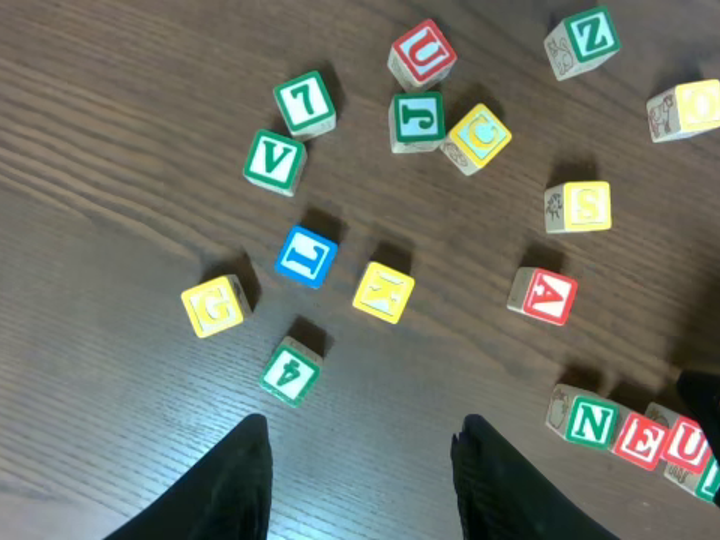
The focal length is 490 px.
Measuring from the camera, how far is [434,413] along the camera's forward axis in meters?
0.333

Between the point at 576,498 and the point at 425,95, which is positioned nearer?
the point at 425,95

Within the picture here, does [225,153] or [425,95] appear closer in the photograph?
[425,95]

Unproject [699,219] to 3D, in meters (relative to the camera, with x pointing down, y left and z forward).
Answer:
(-0.035, -0.238, 0.338)

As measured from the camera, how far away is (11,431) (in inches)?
12.60

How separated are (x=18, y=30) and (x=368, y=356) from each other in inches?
12.40

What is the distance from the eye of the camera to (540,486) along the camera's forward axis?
0.065 meters

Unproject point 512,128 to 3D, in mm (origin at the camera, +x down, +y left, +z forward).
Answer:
(-97, -104, 331)

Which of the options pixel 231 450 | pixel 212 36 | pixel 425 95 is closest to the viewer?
pixel 231 450

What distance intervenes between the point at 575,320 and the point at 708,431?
0.322 ft

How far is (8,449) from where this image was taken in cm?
32.0

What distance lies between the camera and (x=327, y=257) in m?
0.297

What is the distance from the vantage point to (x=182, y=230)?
1.059 ft

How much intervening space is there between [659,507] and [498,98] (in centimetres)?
30.8

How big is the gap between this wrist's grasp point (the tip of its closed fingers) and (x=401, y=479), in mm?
263

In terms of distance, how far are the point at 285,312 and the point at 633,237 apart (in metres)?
0.245

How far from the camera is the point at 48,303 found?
0.320 metres

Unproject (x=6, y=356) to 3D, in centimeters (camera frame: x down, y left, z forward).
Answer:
(5.7, 23.4, 31.9)

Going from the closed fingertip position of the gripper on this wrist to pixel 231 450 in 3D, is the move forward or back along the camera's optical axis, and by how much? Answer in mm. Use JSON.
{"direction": "back", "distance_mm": 19}

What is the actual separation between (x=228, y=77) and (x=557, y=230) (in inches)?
9.36

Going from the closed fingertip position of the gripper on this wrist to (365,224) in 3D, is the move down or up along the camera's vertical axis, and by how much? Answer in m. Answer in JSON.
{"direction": "up", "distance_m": 0.064}

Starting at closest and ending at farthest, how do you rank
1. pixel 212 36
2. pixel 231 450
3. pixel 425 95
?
pixel 231 450 → pixel 425 95 → pixel 212 36

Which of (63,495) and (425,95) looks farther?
(63,495)

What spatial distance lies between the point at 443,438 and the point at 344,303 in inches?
4.52

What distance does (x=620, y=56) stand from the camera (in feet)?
1.096

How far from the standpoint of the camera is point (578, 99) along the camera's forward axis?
0.333 metres

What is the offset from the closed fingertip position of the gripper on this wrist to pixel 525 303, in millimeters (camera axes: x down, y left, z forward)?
(-13, -104, 208)
